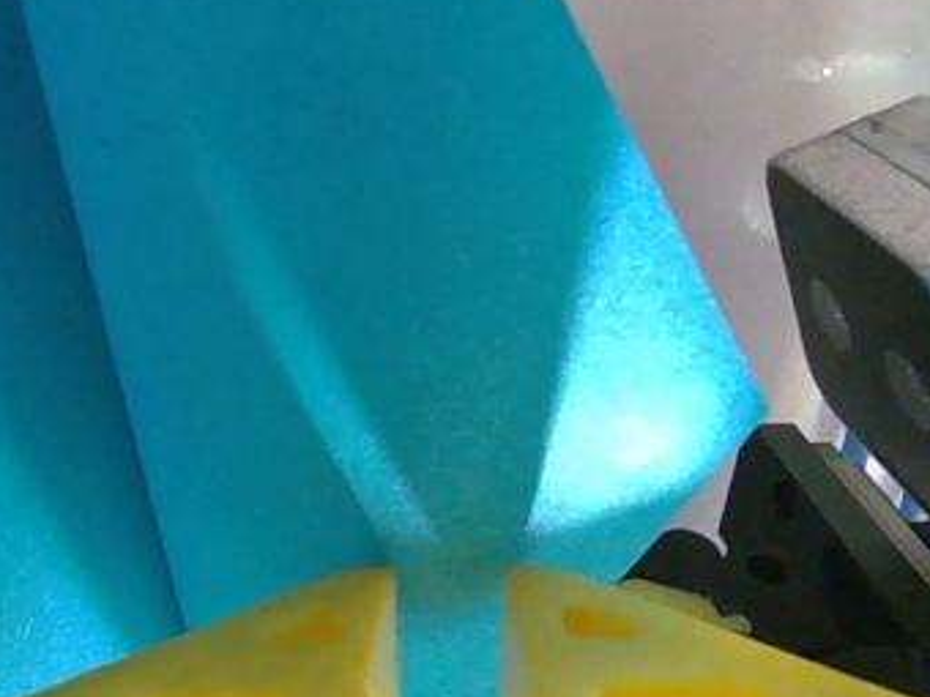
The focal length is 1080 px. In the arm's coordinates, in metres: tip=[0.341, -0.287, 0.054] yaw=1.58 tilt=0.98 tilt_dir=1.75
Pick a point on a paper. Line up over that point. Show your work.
Paper: at (239, 61)
Going straight down, the gripper lands at: (224, 525)
Gap right in the image ≈ -0.009 m
Gap up in the image ≈ 0.049 m
Image right, in the arm's axes = (cos(yaw), sin(yaw)) = (cos(1.58), sin(1.58)) = (-0.009, 1.000)
Image up, in the arm's axes = (-sin(yaw), cos(yaw)) = (-1.000, -0.009)
Move = gap right × image right + gap up × image up = -0.009 × (-0.009, 1.000) + 0.049 × (-1.000, -0.009) = (-0.049, -0.009) m
Goal = tip + move = (0.341, -0.287) + (-0.049, -0.009) = (0.292, -0.296) m
Distance to move = √((-0.049)² + (-0.009)²) = 0.050 m
Lined up before the move (within 0.02 m)? 0.050 ≥ 0.02, so no
